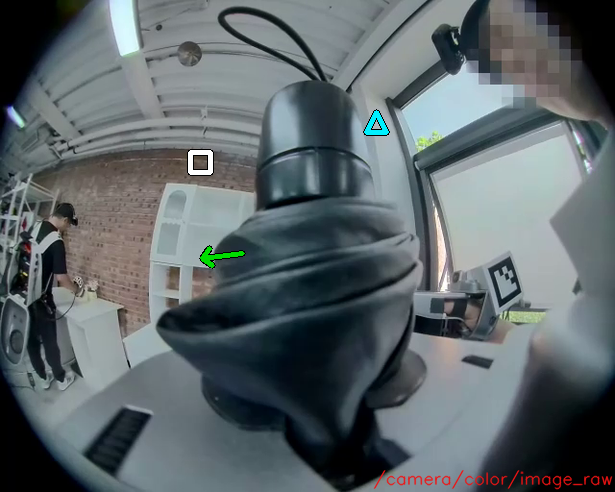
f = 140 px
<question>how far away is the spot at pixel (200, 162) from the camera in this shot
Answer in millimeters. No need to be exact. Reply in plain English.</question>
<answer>I'd estimate 1258 mm.</answer>
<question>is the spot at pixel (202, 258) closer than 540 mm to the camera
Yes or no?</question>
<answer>No</answer>
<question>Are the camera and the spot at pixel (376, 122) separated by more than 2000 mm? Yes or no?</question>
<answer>No</answer>
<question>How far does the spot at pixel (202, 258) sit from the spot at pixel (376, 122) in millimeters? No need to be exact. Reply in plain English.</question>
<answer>Straight line: 1656 mm.</answer>
